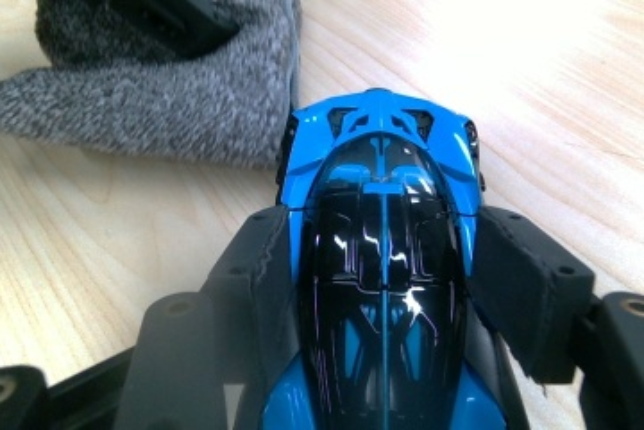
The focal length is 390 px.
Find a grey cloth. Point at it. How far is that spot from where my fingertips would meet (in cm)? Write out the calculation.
Where the fingertips would meet: at (378, 244), depth ≈ 11.2 cm
Grey cloth: at (147, 99), depth ≈ 13.4 cm
Ahead = object depth - fingertip depth = 13.4 - 11.2 = 2.2 cm
Right of the fingertips ≈ -7.9 cm
Down from the fingertips ≈ -4.9 cm
Straight-line distance = √(ahead² + right² + down²) = √(2.2² + (-7.9)² + (-4.9)²) = 9.6 cm
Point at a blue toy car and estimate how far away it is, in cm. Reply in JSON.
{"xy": [381, 153], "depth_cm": 11.5}
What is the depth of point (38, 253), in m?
0.136
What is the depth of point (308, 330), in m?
0.082
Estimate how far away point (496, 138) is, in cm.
16.2
